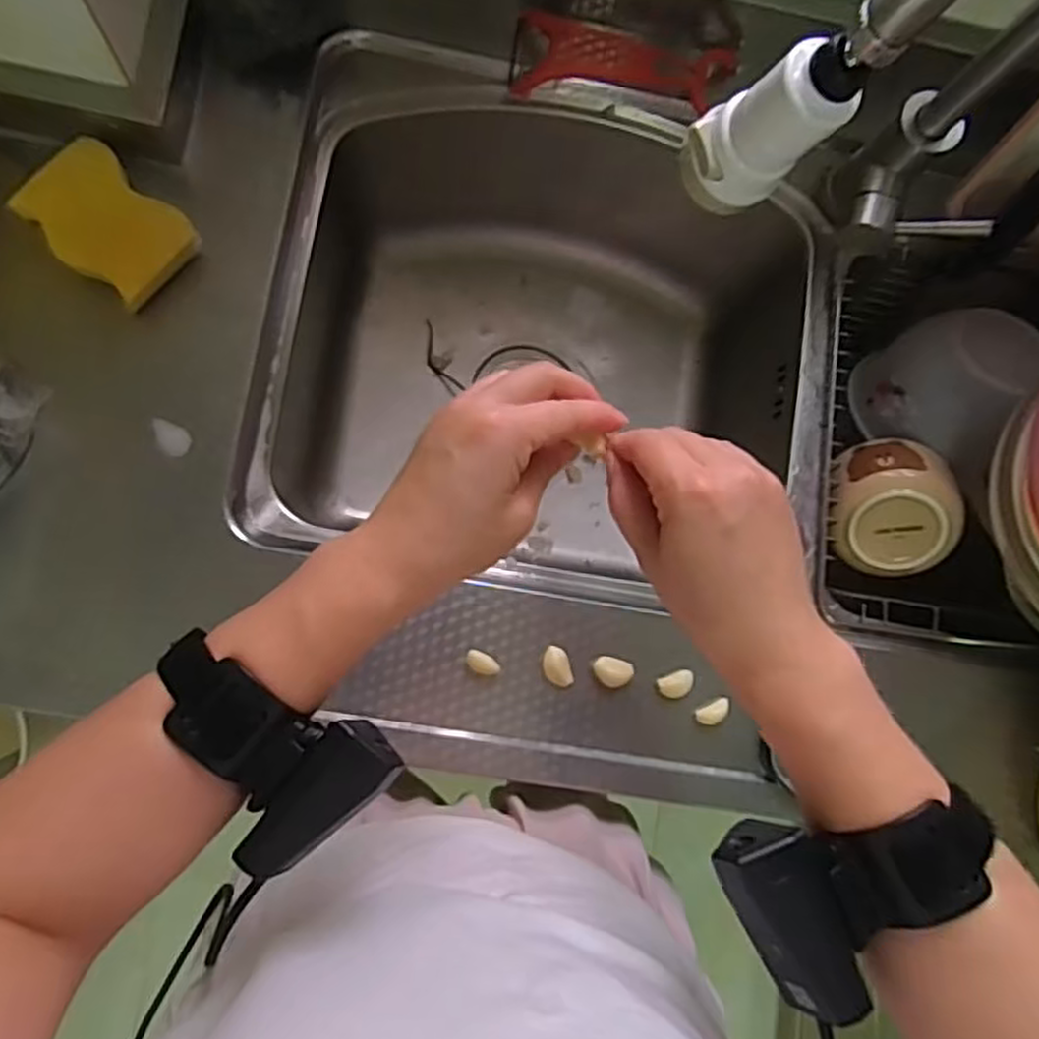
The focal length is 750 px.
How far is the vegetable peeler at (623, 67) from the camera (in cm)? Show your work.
Edge pixels: (519, 27), (738, 63)
Real size ~ 16.9 cm
Size in pixels = sqrt((738 - 519)**2 + (63 - 27)**2) = 222 px
Distance = focal length * real size / size in pixels = 750 * 16.9 / 222 = 57.1 cm
